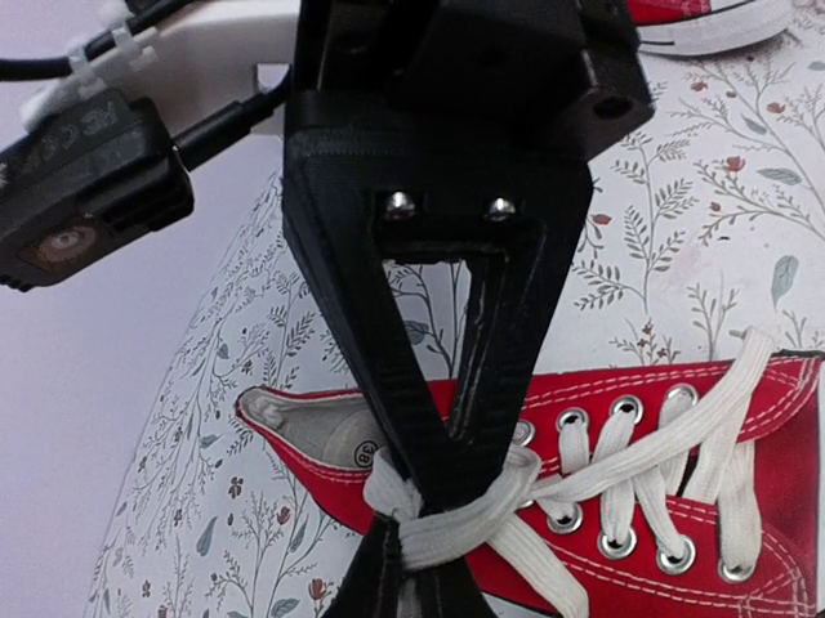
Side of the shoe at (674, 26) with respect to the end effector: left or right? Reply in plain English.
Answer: To reach the shoe at (674, 26), the hand has to go right.
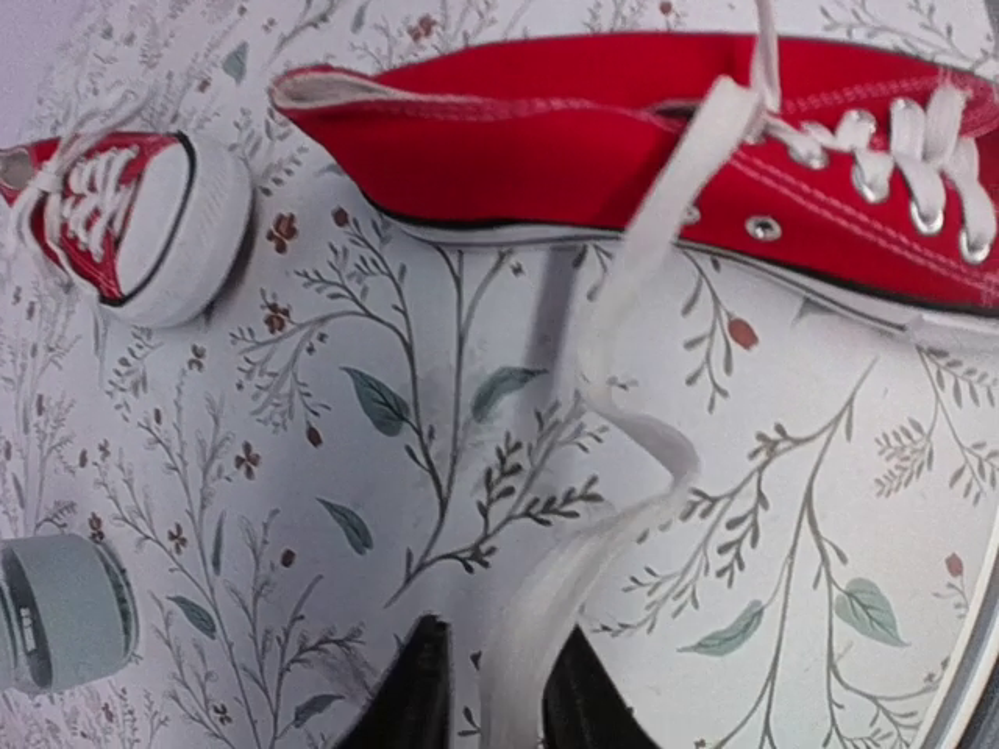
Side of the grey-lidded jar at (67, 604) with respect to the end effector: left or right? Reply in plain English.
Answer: To reach the grey-lidded jar at (67, 604), the hand has to go left.
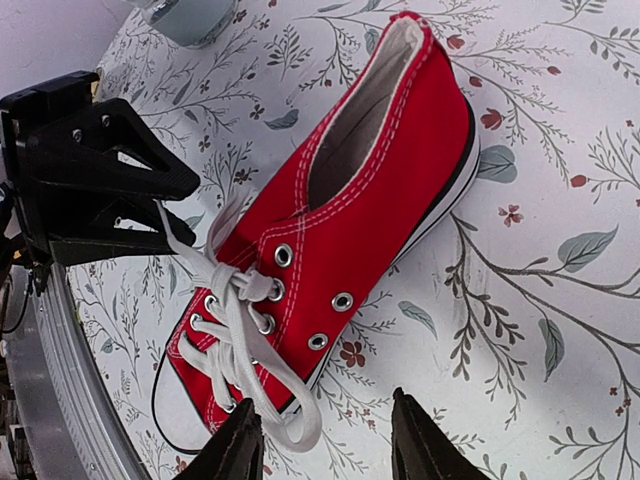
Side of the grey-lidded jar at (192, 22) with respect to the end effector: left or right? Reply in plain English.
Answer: To reach the grey-lidded jar at (192, 22), the hand has to go left.
